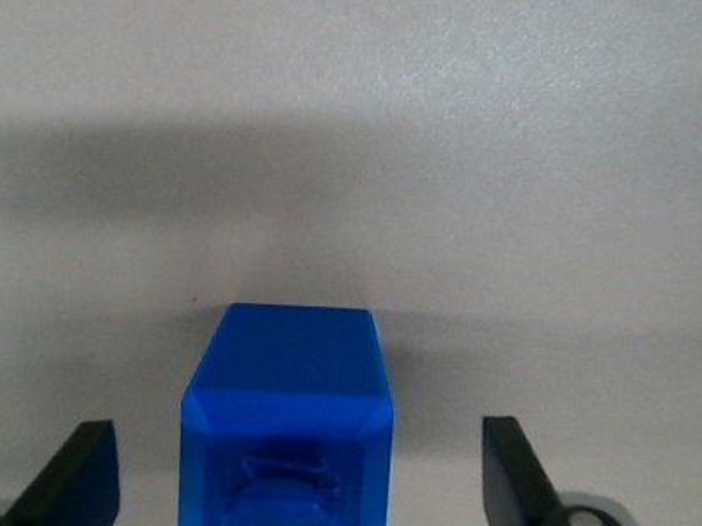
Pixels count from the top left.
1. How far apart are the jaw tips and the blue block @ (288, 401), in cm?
1.1 cm.
